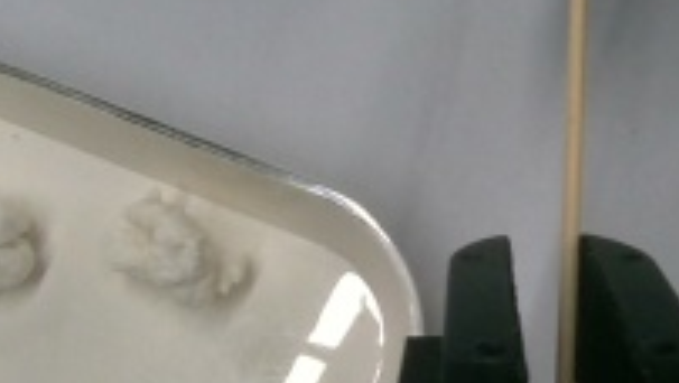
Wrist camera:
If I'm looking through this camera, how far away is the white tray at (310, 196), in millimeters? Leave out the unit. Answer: 138
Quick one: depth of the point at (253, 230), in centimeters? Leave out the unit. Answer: 15.4
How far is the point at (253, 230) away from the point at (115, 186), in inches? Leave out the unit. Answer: 1.2
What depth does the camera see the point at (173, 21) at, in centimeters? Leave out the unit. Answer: 17.4
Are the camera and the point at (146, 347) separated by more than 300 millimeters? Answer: no
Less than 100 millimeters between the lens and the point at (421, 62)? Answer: no
